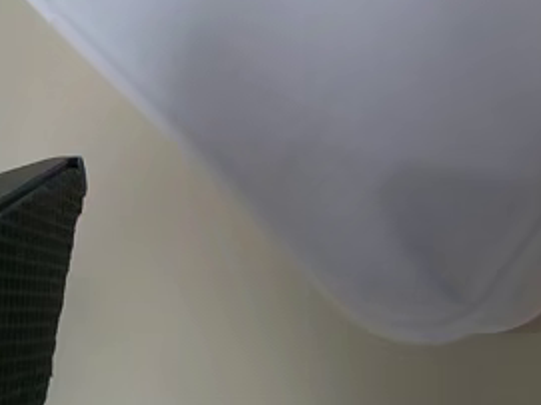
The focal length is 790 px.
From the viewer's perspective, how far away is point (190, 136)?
0.126 metres

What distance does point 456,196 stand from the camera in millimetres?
101

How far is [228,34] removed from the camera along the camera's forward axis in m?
0.124

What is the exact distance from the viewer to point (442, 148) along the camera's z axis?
4.04 inches

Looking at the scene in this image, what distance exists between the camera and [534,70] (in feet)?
0.320

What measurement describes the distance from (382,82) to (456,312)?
0.105ft

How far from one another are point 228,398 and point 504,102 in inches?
3.29

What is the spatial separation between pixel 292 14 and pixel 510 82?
0.036 meters

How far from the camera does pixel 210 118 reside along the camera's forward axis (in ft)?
0.405

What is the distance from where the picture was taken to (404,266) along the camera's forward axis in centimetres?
10.5

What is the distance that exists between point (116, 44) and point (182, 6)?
0.015m

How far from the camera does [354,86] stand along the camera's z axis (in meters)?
0.110

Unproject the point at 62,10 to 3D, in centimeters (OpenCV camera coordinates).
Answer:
(-3.9, -3.6, 14.7)

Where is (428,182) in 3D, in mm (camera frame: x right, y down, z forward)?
(21, -3, 103)

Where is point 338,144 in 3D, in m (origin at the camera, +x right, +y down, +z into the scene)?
(0.010, -0.008, 0.111)

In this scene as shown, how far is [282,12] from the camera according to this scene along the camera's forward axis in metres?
0.119

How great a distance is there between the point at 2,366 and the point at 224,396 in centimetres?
8.3

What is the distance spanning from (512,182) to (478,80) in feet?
0.046
